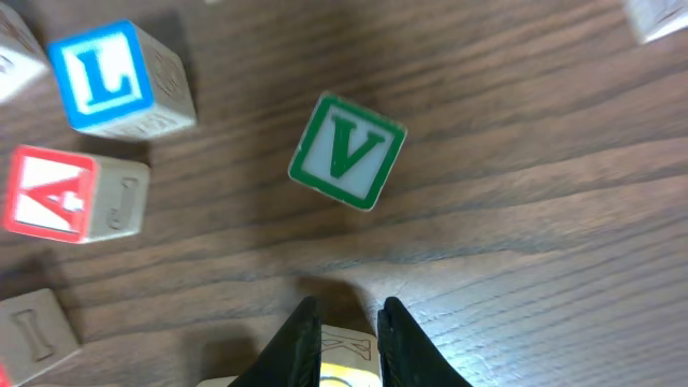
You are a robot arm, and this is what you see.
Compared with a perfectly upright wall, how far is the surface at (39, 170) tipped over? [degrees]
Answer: 89°.
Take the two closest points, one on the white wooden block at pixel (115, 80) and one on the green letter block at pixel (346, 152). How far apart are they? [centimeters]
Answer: 5 centimetres.
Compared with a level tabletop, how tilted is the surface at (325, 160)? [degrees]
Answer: 0°.
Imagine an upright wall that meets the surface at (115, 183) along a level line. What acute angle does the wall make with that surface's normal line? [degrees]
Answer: 90°.
